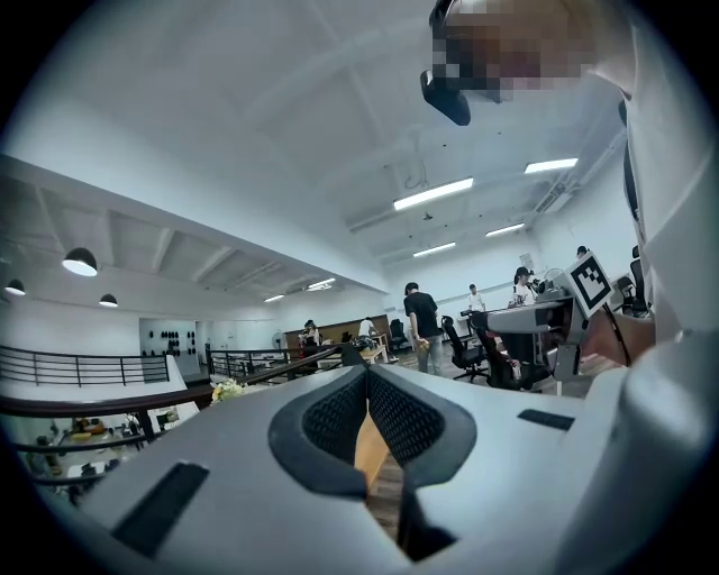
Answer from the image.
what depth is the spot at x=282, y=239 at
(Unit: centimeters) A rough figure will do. around 186 cm
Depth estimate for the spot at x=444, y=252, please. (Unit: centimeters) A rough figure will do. around 590 cm
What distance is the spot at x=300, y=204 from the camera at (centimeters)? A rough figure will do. around 235 cm
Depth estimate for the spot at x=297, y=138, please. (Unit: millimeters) around 1808 mm
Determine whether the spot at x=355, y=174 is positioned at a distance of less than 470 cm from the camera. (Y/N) Y
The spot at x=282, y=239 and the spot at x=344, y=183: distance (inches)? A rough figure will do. around 68 in
